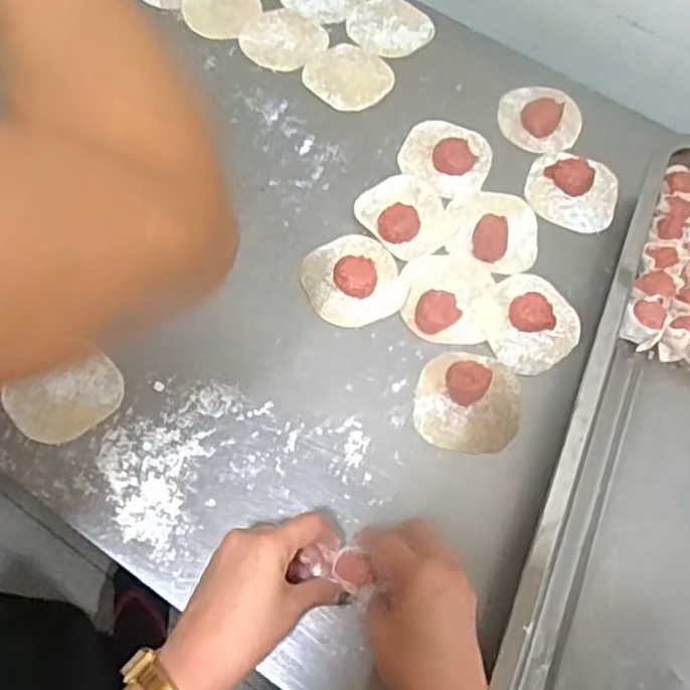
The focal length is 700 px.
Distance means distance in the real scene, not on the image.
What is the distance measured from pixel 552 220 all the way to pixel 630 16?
22.7 centimetres

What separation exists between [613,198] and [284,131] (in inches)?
12.10

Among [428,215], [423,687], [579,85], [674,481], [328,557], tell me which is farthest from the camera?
[579,85]

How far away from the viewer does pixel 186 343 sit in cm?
55.1

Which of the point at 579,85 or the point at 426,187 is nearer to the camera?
the point at 426,187

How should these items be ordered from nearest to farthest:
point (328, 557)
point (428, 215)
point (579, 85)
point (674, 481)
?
point (328, 557) < point (674, 481) < point (428, 215) < point (579, 85)

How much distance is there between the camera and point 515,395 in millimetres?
552

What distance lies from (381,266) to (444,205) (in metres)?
0.085

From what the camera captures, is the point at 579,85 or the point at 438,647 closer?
the point at 438,647

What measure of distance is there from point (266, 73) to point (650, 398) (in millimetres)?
458

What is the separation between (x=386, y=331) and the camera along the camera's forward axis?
1.865 feet

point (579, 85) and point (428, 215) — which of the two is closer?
point (428, 215)

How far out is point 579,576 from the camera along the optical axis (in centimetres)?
49.5

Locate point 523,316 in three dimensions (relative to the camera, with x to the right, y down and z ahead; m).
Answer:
(0.145, -0.023, 0.564)

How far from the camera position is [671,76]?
2.219ft

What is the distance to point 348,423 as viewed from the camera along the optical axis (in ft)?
1.747

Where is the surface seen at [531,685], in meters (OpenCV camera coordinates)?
(0.125, 0.228, 0.465)

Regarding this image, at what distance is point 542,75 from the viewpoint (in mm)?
696

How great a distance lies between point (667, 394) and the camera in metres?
0.560

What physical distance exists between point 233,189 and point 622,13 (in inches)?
16.24

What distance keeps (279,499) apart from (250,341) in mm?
129

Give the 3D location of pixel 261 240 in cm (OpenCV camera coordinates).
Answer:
(-7.2, -8.9, 59.5)

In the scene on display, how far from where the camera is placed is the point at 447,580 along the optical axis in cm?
40.3
